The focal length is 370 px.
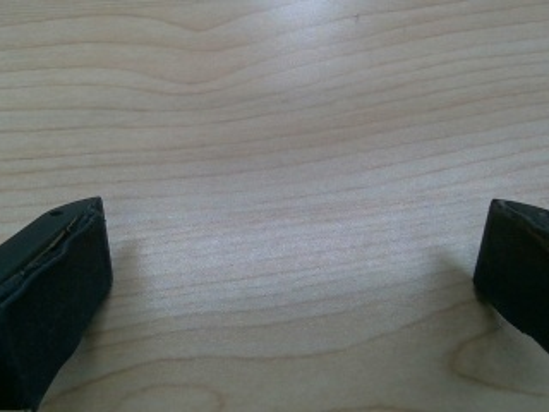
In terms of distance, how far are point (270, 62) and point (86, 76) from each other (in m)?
0.08

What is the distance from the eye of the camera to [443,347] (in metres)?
0.12

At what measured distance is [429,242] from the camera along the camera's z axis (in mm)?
135

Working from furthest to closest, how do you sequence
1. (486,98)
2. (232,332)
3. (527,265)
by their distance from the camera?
(486,98) → (232,332) → (527,265)

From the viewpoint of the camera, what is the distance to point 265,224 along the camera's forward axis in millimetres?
136

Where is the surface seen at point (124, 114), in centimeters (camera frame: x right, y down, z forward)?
(-6.5, -3.9, 15.6)

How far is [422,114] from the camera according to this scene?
160 millimetres

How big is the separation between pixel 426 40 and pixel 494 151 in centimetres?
6.5

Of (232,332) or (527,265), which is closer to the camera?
(527,265)

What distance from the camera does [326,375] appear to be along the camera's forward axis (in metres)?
0.12

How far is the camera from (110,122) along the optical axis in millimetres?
154

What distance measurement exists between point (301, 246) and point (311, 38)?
10.4 centimetres

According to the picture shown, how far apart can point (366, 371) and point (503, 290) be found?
1.87 inches

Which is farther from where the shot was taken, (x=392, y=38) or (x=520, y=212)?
(x=392, y=38)

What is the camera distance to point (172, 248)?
13.1 cm

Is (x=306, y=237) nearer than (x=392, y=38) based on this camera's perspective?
Yes

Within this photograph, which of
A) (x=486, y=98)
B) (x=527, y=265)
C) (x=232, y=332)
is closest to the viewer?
(x=527, y=265)

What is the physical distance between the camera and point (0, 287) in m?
0.06

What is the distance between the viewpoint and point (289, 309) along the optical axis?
12.3cm

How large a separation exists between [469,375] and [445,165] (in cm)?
7.6

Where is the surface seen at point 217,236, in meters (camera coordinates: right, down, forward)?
(-0.021, 0.011, 0.134)

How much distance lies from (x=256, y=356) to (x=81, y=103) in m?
0.13

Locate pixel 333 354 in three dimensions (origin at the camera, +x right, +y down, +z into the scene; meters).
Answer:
(0.018, 0.047, 0.118)
